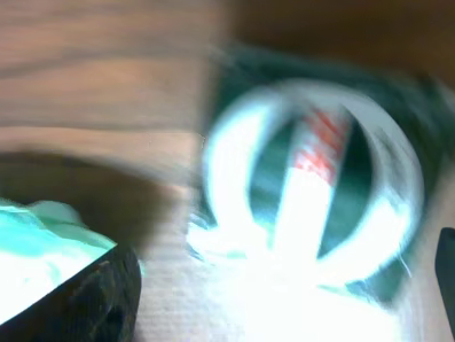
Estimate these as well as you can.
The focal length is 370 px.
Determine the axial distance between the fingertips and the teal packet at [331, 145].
0.9cm
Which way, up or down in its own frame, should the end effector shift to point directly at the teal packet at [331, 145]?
up
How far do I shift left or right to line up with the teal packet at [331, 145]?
1.3cm right
